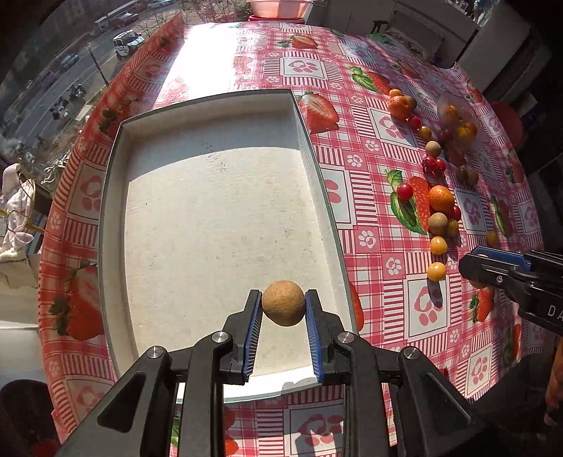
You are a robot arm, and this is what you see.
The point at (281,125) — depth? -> 22.5 cm
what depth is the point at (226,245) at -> 18.8 cm
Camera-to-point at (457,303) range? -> 19.9 cm
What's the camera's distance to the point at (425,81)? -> 32.3 cm
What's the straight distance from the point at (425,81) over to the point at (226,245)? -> 55.6 cm
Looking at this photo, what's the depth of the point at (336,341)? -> 7.5 cm
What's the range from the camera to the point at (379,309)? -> 19.1 cm
